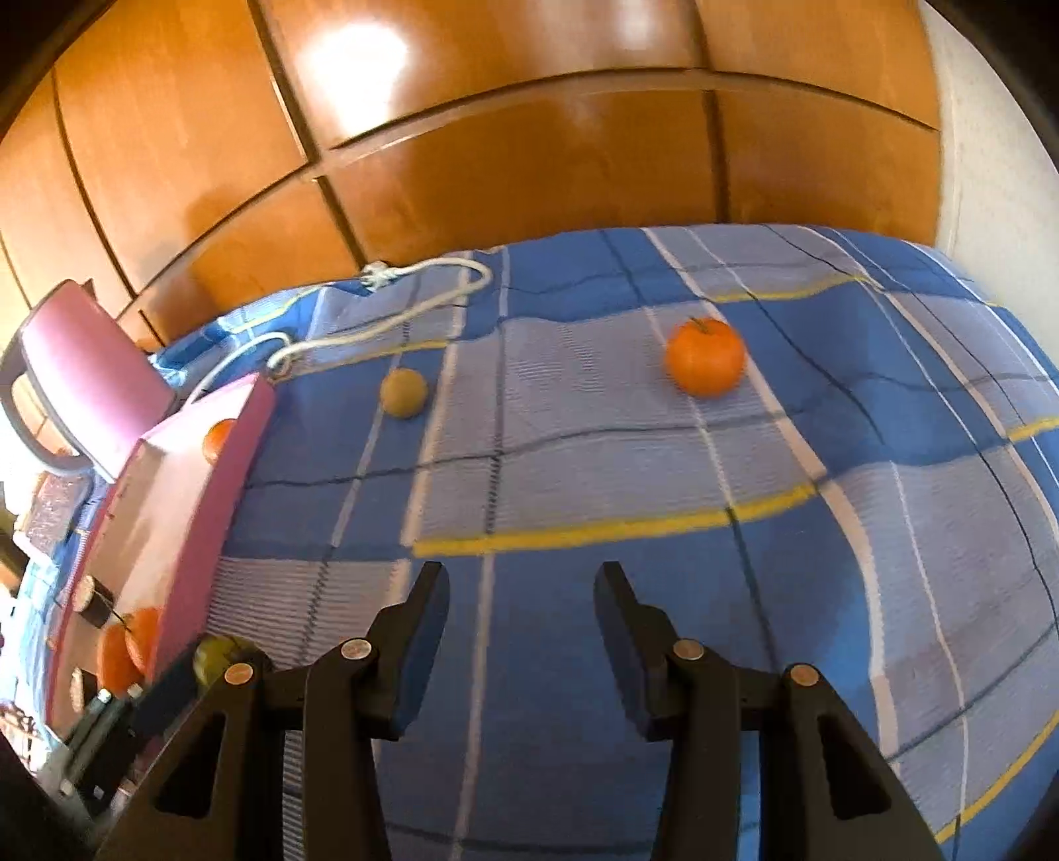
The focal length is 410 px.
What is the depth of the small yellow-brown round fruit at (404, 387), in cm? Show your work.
True span ≈ 2.8 cm
Edges: (394, 416), (412, 369)
Apparent span = √((412 − 394)² + (416 − 369)²) = 50 px
Distance = focal length × true span / apparent span = 410 × 2.8 / 50 = 23.0 cm
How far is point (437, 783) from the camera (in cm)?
9.5
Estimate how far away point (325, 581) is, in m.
0.161
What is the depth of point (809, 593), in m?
0.101
